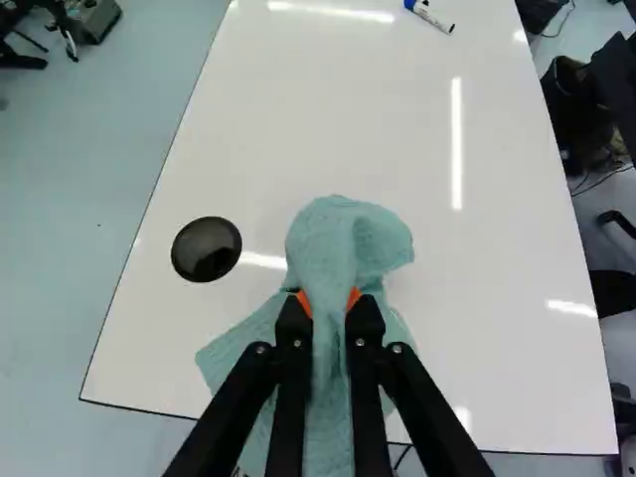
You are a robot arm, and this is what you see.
**Question:** Hey, how wide's the round cap at 206,248?
(A) 1.9 centimetres (B) 4.1 centimetres (C) 9.1 centimetres (D) 0.9 centimetres
**Answer:** C

**Question:** Need the farther of the round cap at 206,248 and the marker at 429,16 from the camera.
(A) the marker (B) the round cap
**Answer:** A

